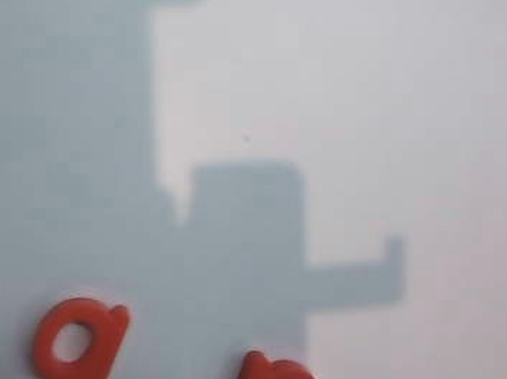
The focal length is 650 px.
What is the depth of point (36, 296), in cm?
16.8
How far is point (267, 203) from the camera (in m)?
0.178
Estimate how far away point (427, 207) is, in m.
0.188
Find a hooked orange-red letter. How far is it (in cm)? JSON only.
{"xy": [108, 323], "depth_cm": 16.8}
